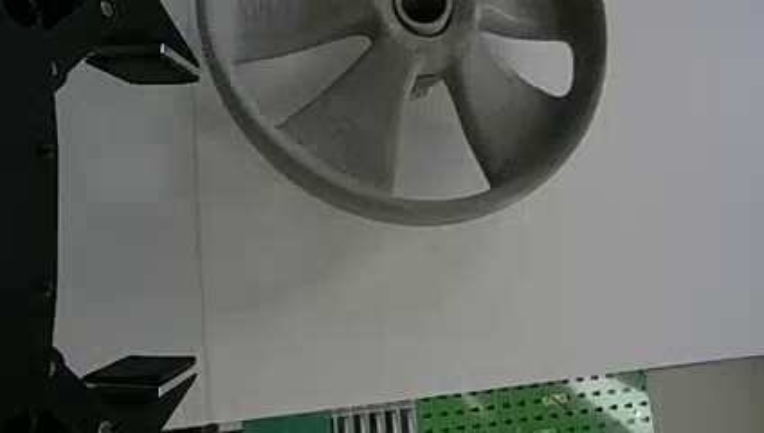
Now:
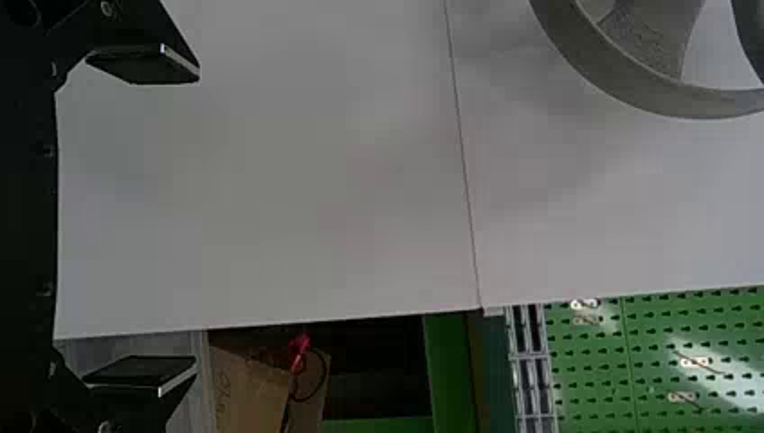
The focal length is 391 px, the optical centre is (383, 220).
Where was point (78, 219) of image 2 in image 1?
out of view
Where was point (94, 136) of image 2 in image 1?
out of view
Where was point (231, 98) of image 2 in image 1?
out of view
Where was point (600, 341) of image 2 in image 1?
hidden
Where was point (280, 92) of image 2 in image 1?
out of view
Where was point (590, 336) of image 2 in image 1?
hidden
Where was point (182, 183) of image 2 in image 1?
out of view
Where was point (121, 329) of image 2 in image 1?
out of view
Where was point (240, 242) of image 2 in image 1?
out of view
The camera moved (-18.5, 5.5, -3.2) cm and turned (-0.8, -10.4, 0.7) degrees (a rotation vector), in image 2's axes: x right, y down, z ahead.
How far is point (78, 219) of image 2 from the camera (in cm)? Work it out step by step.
In image 1: out of view, so can't triangulate
Depth ≈ 46.0 cm
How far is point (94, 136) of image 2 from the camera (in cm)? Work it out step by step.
In image 1: out of view, so can't triangulate
Depth ≈ 46.1 cm
